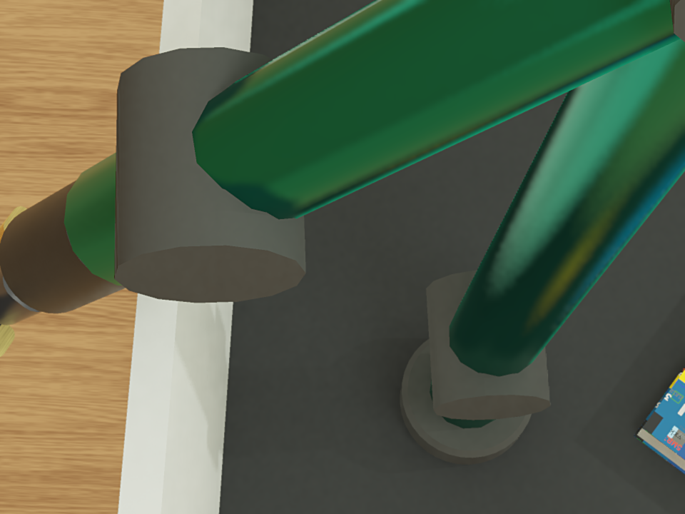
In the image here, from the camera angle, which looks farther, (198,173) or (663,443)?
(663,443)

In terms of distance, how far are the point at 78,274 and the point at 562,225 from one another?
202 millimetres

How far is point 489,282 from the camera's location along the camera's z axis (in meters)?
0.695

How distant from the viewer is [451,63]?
42.2 centimetres

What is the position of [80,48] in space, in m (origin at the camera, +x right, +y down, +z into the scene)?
(-0.370, -0.296, 1.966)

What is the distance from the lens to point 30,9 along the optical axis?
1984mm

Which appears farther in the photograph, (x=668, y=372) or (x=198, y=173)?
(x=668, y=372)

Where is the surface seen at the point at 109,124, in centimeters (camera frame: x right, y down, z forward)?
(-32.4, -18.4, 193.0)

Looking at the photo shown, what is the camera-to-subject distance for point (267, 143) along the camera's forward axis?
1.547ft

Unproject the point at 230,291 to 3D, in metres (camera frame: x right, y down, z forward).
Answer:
(-0.043, 0.013, 0.535)

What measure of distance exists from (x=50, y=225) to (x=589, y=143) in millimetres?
227

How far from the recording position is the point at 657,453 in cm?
98.5

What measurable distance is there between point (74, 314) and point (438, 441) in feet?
3.240

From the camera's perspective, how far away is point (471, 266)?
40.48 inches

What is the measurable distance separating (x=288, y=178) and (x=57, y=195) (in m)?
0.153

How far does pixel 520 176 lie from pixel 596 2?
26.12 inches

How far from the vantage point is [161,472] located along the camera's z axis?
65.7 centimetres

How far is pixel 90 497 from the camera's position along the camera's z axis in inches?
69.58

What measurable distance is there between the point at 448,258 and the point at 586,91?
542mm

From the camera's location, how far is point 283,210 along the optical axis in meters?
0.492
